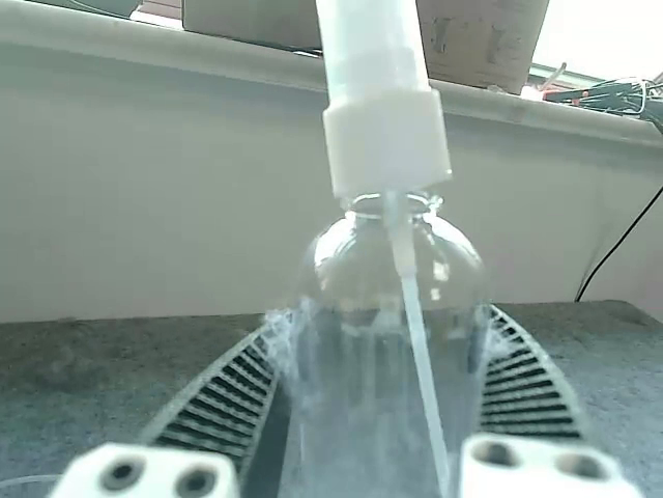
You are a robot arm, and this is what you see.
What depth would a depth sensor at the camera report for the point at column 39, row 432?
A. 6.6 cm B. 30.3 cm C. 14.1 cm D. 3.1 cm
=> B
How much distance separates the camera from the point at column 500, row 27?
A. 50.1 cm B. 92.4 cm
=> A
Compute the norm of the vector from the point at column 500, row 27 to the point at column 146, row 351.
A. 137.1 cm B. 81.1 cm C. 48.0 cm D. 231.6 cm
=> C
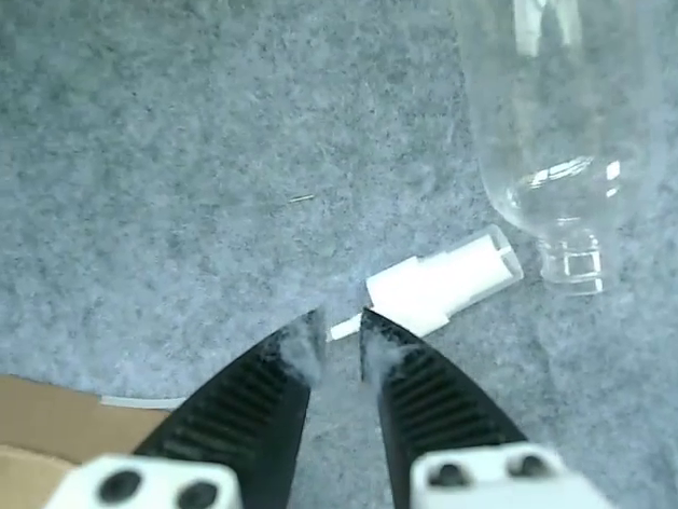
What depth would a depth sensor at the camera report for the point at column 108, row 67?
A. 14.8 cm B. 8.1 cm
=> A
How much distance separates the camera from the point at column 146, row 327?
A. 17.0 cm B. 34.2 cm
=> A
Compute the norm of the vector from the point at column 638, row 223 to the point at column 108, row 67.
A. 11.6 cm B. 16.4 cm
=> B
